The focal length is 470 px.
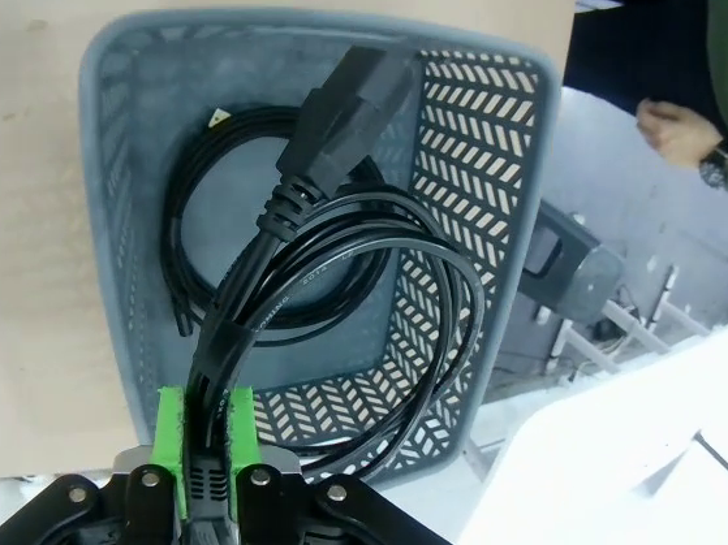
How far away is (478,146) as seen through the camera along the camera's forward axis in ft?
0.94

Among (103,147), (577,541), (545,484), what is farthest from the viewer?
(577,541)

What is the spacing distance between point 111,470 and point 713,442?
1683 mm

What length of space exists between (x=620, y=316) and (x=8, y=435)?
1.68 metres

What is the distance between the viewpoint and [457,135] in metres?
0.30

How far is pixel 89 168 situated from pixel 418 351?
290mm

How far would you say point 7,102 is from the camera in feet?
0.71

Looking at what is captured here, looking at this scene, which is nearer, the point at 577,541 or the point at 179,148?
the point at 179,148

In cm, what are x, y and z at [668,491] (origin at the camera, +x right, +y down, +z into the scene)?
(115.5, 81.1, 137.5)

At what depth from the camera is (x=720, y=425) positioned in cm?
140.0

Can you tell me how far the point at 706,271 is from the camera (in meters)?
2.35

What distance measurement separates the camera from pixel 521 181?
257 millimetres

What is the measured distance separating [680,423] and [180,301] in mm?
1284

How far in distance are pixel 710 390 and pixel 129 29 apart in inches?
57.11

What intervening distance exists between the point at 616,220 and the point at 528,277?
0.67 m

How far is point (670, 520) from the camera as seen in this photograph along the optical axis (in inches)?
51.69

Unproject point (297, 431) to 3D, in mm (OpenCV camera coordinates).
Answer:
(-53, 126, 358)

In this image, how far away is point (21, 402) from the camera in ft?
1.00

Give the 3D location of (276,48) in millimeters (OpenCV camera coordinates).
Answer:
(-55, -143, 275)

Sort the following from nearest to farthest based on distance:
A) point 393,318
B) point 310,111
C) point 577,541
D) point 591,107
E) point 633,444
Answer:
point 310,111 → point 393,318 → point 633,444 → point 577,541 → point 591,107

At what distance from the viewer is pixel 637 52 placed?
532mm

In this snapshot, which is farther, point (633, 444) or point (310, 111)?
point (633, 444)

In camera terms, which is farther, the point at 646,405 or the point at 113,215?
the point at 646,405
